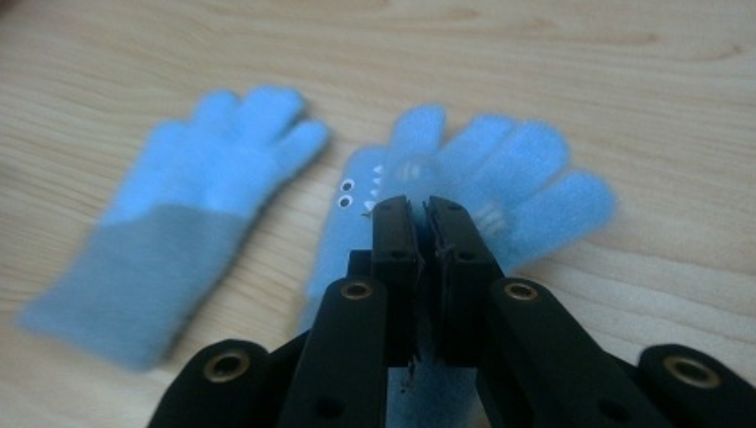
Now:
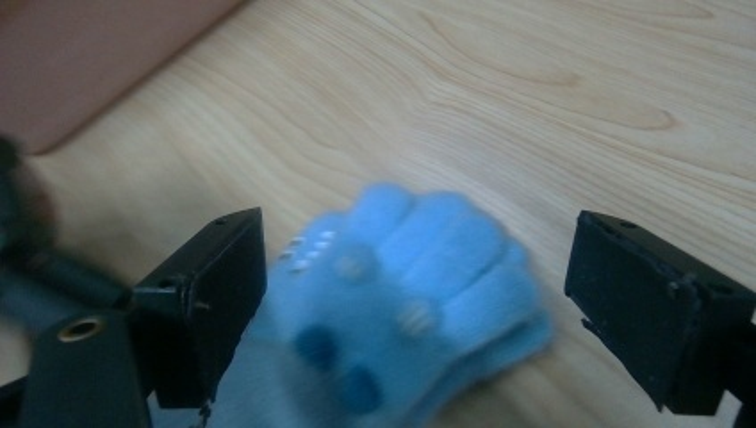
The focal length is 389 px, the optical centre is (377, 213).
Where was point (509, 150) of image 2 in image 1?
[285, 47]
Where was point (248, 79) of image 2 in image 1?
[38, 56]
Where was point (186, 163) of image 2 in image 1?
out of view
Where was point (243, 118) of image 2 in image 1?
[43, 88]
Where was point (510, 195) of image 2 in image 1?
[293, 73]
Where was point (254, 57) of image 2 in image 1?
[38, 38]
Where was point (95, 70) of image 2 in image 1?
out of view
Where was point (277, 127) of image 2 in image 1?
[82, 85]
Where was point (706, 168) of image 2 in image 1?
[413, 21]
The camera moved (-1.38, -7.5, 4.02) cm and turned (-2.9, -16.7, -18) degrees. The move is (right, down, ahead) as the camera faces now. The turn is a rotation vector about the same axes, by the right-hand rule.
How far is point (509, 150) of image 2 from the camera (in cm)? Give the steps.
Match in image 1: (285, 47)
Lens distortion: small
With the camera's turn undone = (285, 47) rotated by (2.9, 16.7, 18) degrees = (457, 22)
Parallax in y = 22 - 150 = -128 px
Pixels from centre = 22 - 213 = -191 px
Depth = (focal length * move down - pixels from centre * move ahead) / parallax = (389 * (-7.5) - (-191) * 4.02) / (-128) = (-2917.5 - (-767.82)) / (-128) = -2149.68 / (-128) = 16.8 cm
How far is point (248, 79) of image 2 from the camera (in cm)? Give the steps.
Match in image 1: (38, 56)
Lens distortion: small
With the camera's turn undone = (38, 56) rotated by (2.9, 16.7, 18) degrees = (249, -8)
Parallax in y = -8 - 79 = -87 px
Pixels from centre = -8 - 213 = -221 px
Depth = (focal length * move down - pixels from centre * move ahead) / parallax = (389 * (-7.5) - (-221) * 4.02) / (-87) = (-2917.5 - (-888.42)) / (-87) = -2029.08 / (-87) = 23.3 cm
